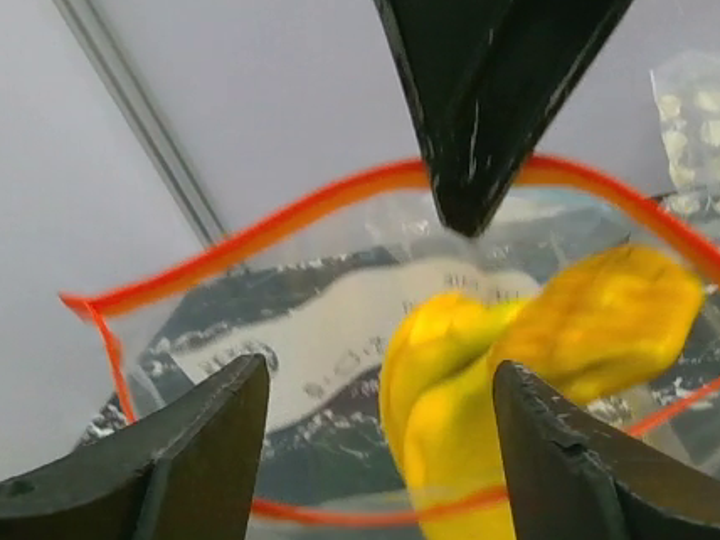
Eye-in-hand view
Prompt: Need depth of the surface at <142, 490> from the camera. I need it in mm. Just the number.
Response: 80

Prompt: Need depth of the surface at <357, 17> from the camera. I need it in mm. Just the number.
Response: 664

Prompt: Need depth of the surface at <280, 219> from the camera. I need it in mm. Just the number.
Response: 196

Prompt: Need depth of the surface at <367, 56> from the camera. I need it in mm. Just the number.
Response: 685

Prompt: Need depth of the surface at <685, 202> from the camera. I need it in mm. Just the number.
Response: 564

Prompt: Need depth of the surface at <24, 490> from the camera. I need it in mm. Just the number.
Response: 76

